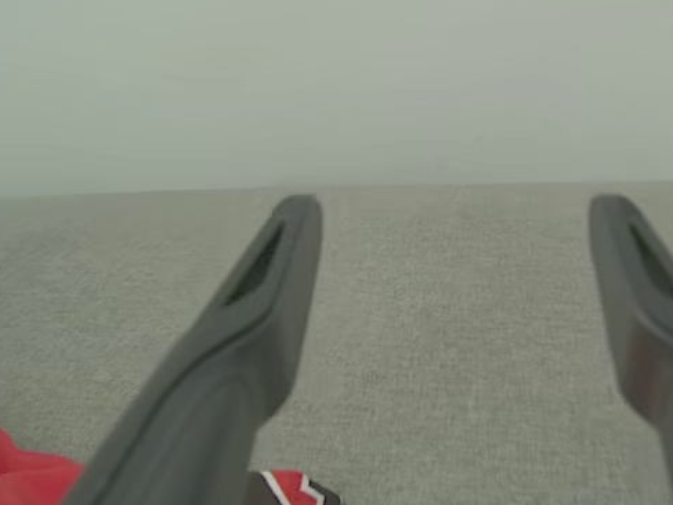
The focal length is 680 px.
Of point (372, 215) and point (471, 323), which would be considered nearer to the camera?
point (471, 323)

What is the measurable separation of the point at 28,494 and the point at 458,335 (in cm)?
18.6

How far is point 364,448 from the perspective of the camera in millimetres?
282

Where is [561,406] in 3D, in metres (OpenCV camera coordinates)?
(0.094, 0.064, 0.281)

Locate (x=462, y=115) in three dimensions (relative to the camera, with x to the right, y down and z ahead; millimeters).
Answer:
(124, -137, 650)

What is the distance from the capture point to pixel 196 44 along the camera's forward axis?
695 millimetres

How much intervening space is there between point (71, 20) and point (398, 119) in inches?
14.07

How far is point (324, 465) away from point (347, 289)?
121 mm

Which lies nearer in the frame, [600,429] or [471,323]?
[600,429]

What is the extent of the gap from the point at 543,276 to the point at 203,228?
0.24 meters

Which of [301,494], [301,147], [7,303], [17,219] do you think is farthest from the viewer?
[301,147]

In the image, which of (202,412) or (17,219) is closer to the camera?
(202,412)

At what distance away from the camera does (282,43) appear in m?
0.67

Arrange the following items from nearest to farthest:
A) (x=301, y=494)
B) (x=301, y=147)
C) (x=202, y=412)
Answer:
(x=202, y=412), (x=301, y=494), (x=301, y=147)

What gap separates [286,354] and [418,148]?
611mm

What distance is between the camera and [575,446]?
0.859 feet

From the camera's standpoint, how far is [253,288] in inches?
3.61

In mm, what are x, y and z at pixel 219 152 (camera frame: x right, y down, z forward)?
(-126, -111, 752)

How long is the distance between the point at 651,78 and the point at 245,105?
40.9 cm

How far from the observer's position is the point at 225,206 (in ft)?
1.70

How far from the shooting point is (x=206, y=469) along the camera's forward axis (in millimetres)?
73

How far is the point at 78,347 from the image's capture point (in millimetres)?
377

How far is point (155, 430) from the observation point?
74mm
